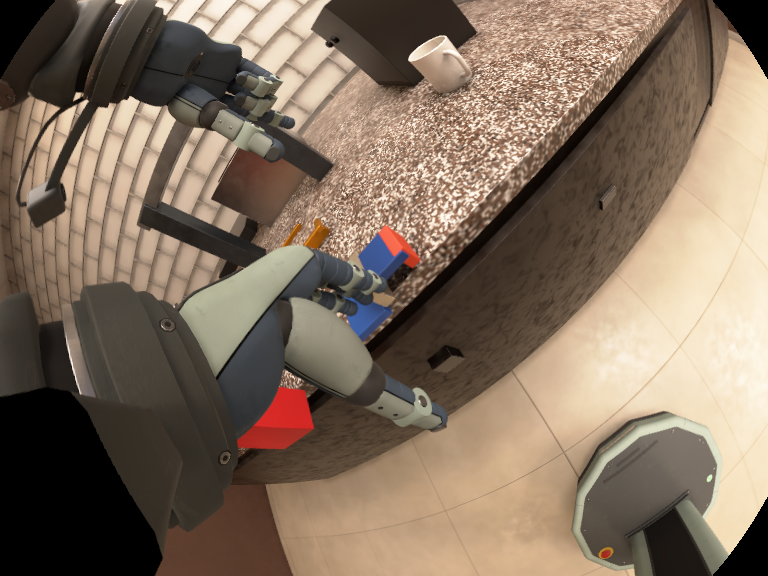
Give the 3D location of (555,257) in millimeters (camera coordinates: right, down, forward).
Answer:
(329, -58, 429)

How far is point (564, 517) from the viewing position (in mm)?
554

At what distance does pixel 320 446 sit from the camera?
0.692 m

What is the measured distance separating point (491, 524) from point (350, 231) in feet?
4.085

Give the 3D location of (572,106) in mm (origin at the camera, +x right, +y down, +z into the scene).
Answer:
(243, -234, 220)

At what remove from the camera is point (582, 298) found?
686 millimetres

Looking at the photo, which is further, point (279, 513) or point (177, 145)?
point (279, 513)

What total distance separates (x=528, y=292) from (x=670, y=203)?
1.025m

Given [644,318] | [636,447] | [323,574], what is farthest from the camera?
[323,574]

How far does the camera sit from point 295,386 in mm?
421

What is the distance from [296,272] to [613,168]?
0.552m

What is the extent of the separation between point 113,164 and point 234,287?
1.785 m

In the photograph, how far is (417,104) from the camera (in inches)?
18.37

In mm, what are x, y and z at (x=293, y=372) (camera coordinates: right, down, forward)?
(-30, 28, 79)

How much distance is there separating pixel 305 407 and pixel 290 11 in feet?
5.259

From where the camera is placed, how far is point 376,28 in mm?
379

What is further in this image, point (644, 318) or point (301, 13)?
point (301, 13)

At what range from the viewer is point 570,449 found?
67.7 centimetres

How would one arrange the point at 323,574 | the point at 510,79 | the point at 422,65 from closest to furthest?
1. the point at 510,79
2. the point at 422,65
3. the point at 323,574

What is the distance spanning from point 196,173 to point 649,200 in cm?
196.6

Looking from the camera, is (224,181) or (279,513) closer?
(224,181)

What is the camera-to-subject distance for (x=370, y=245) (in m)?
0.324

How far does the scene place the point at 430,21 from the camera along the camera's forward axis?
1.271 feet
